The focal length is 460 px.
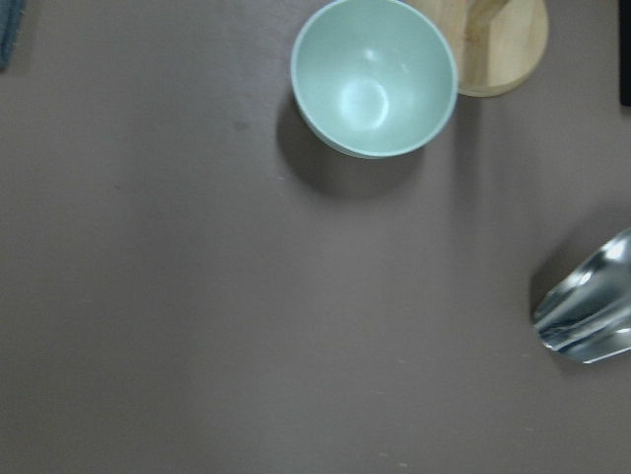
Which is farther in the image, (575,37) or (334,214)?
(575,37)

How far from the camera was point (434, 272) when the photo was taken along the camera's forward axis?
1.313 ft

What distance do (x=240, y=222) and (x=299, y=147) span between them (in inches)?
3.29

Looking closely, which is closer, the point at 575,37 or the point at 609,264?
the point at 609,264

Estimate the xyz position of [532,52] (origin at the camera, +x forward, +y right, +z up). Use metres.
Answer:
(0.441, 0.209, 0.177)

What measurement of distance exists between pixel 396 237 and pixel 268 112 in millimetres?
157

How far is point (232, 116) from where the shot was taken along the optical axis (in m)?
0.393

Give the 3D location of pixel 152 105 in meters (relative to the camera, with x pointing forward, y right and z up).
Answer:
(0.384, -0.138, 0.110)

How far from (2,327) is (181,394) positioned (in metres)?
0.144

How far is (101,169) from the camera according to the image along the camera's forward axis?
37.1 centimetres

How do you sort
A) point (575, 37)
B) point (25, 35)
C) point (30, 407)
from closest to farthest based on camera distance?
point (30, 407), point (25, 35), point (575, 37)

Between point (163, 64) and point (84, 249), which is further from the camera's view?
point (163, 64)

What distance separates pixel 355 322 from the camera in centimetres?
38.4

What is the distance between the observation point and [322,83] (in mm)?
399

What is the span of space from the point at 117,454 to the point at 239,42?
13.79 inches

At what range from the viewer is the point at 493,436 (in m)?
0.388

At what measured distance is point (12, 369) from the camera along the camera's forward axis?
34.2cm

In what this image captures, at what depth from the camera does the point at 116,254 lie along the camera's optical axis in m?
0.364

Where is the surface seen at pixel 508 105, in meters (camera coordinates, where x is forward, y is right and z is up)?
(0.434, 0.182, 0.124)

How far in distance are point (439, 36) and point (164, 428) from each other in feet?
1.279

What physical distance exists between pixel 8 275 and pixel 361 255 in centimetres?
28.0

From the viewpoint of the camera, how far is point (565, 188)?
1.412 ft

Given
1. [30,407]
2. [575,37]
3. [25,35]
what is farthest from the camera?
[575,37]
